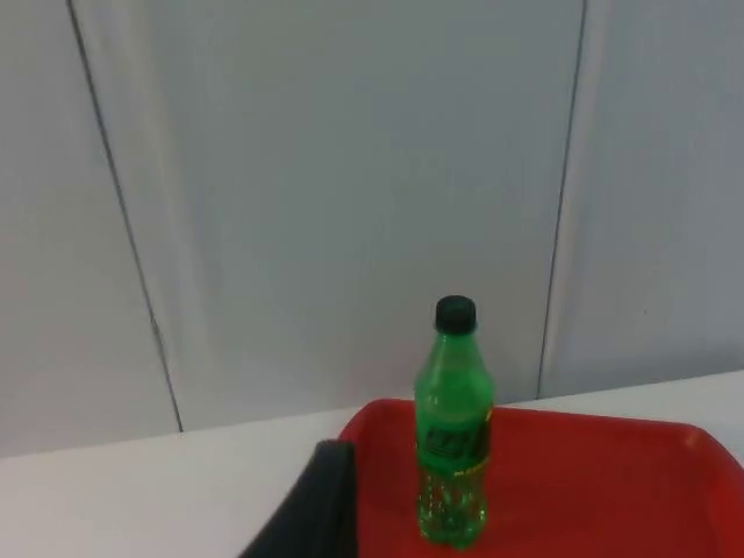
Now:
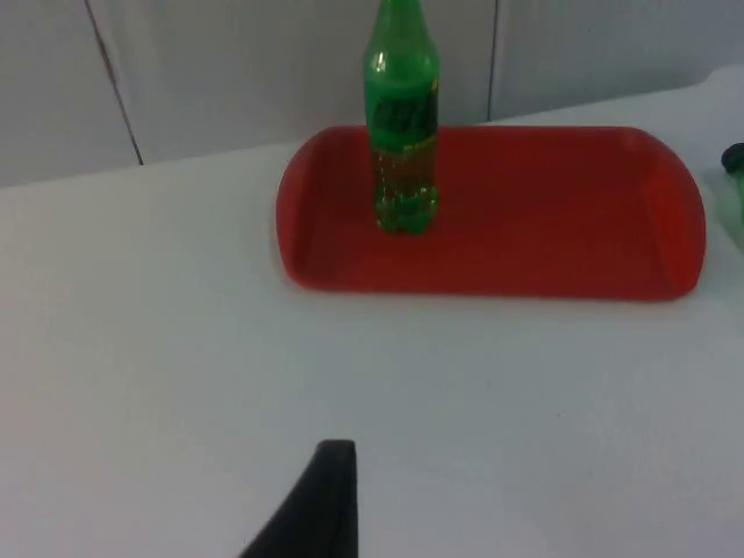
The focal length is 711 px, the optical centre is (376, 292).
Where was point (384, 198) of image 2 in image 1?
[430, 512]
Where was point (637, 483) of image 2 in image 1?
out of view
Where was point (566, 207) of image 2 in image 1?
[628, 525]
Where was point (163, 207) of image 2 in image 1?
[197, 488]
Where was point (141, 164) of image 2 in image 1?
[180, 431]
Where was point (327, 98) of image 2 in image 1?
[374, 372]
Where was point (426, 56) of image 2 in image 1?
[481, 389]
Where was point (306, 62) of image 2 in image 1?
[356, 341]
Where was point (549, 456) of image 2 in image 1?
out of view
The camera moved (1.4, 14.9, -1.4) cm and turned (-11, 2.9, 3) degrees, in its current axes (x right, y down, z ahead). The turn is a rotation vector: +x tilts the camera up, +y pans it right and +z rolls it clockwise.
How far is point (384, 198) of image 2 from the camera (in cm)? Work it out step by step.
Same point in image 1: (430, 512)
Lens distortion: small
Without the rotation = (430, 512) rotated by (11, -2.9, -3) degrees = (400, 367)
Parallax in y = 367 − 198 = 169 px
Pixels from centre = 367 − 292 = 75 px
Depth = (focal length × move down − pixels from centre × move ahead) ÷ parallax = (711 × 14.9 − 75 × (-1.4)) ÷ 169 = (10593.9 − (-105)) ÷ 169 = 10698.9 ÷ 169 = 63.3 cm
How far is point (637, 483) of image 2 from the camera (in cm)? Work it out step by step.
Same point in image 1: out of view, so can't triangulate
Estimated depth ≈ 47.3 cm
